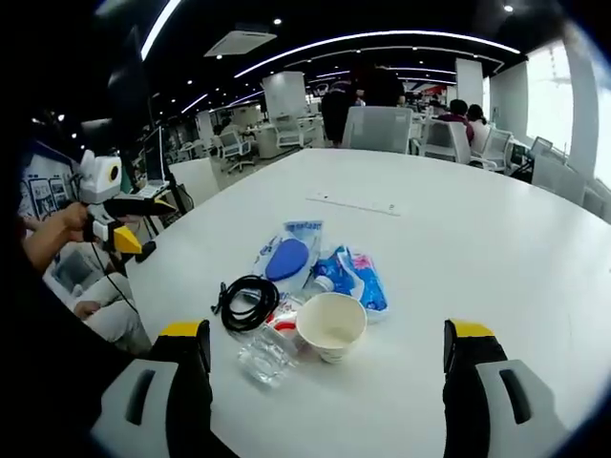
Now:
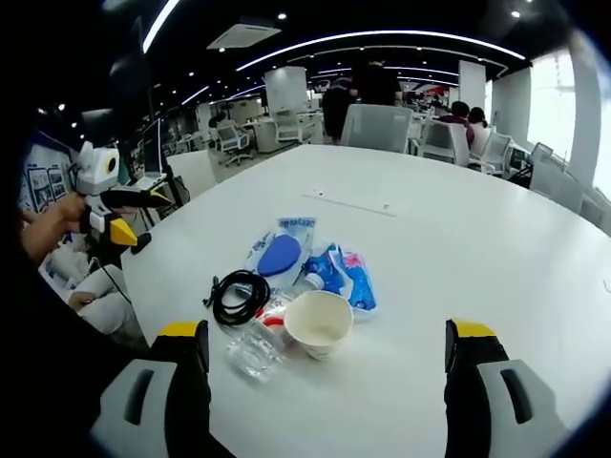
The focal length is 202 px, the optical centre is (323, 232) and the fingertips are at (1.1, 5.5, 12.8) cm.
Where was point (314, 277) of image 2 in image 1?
[324, 280]
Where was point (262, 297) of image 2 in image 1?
[271, 301]
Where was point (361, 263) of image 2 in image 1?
[370, 264]
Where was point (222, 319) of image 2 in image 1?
[231, 325]
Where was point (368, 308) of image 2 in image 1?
[380, 309]
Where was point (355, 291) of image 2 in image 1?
[366, 292]
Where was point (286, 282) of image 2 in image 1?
[296, 286]
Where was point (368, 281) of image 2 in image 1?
[379, 281]
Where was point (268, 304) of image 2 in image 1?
[278, 309]
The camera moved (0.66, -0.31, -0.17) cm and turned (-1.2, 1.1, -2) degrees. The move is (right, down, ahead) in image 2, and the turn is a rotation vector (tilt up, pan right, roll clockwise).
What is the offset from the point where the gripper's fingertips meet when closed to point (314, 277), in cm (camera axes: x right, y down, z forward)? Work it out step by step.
In image 1: (324, 280)
Lens distortion: small
Without the rotation = (324, 280) rotated by (1.2, -1.1, 2) degrees = (319, 275)
Disparity in x = 319 - 314 = 5 px, too small to triangulate
Estimated depth ≈ 30.0 cm
Right of the camera = (x - centre x) × depth / focal length = (314 - 323) × 30.0 / 202 = -1.3 cm
Down from the camera = (y - centre y) × depth / focal length = (277 - 232) × 30.0 / 202 = 6.7 cm
From the fingertips = (right, down, depth) - fingertips = (-1.3, 6.7, 30.0) - (1.1, 5.5, 12.8) = (-2.4, 1.2, 17.2) cm
Would the fingertips close on that exact spot? no
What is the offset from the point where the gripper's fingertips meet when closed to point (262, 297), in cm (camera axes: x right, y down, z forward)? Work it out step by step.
In image 1: (271, 301)
Lens distortion: small
Without the rotation = (271, 301) rotated by (1.2, -1.1, 2) degrees = (265, 295)
Disparity in x = 265 - 262 = 3 px, too small to triangulate
Estimated depth ≈ 30.6 cm
Right of the camera ≈ -10.0 cm
Down from the camera ≈ 10.5 cm
From the fingertips = (right, down, depth) - fingertips = (-10.0, 10.5, 30.6) - (1.1, 5.5, 12.8) = (-11.1, 5.0, 17.8) cm
Would the fingertips close on that exact spot? no
